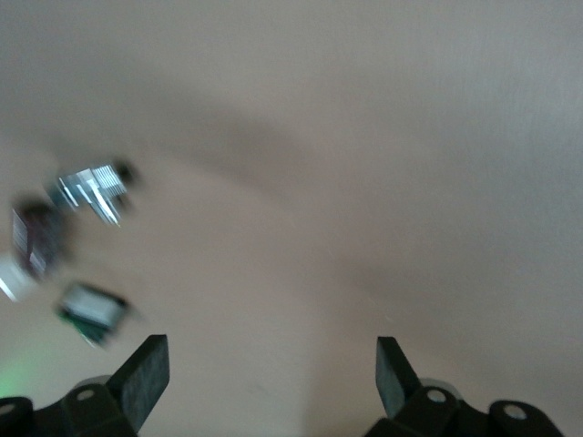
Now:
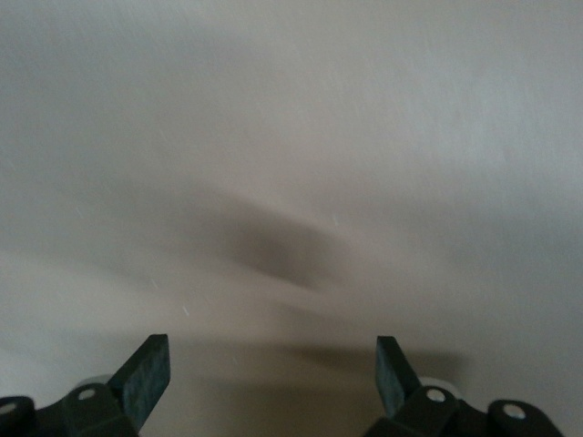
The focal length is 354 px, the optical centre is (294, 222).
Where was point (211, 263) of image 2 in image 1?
[418, 288]
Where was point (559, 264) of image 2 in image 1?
out of view
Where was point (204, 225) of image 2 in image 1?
[421, 265]
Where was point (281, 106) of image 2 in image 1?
[506, 198]
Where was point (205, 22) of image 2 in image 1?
[469, 141]
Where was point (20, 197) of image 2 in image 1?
[291, 238]
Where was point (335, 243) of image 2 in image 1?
[513, 283]
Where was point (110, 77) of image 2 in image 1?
[385, 170]
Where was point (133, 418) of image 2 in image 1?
on the gripper
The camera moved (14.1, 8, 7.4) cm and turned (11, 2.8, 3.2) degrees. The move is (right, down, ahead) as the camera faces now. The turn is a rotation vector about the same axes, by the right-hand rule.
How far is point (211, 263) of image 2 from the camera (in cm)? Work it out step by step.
Same point in image 1: (418, 288)
Lens distortion: small
Without the rotation = (418, 288) rotated by (-11, -2.8, -3.2) degrees = (411, 353)
Disparity in x = 411 - 211 = 200 px
Pixels from centre = 411 - 294 = 117 px
Depth = (focal length * move right - pixels from centre * move ahead) / disparity = (354 * 14.1 - 117 * 7.4) / 200 = (4991.4 - 865.8) / 200 = 4125.6 / 200 = 20.6 cm
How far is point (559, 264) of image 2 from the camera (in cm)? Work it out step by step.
Same point in image 1: out of view, so can't triangulate
Estimated depth ≈ 19.9 cm
